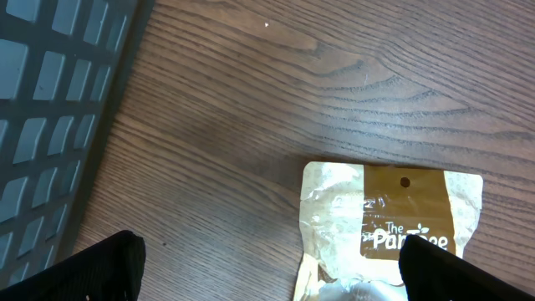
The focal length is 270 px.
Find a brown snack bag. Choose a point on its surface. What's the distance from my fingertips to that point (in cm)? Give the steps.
Where the fingertips would meet: pixel (265, 247), depth ≈ 9.5 cm
Brown snack bag: pixel (370, 205), depth ≈ 19.0 cm
Forward = object depth − fingertip depth = 19.0 − 9.5 = 9.5 cm
Right of the fingertips ≈ 7.3 cm
Down from the fingertips ≈ 0.4 cm
Straight-line distance = √(forward² + right² + down²) = √(9.5² + 7.3² + 0.4²) = 12.0 cm
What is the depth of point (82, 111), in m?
0.179
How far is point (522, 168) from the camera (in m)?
0.218
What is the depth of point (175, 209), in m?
0.247
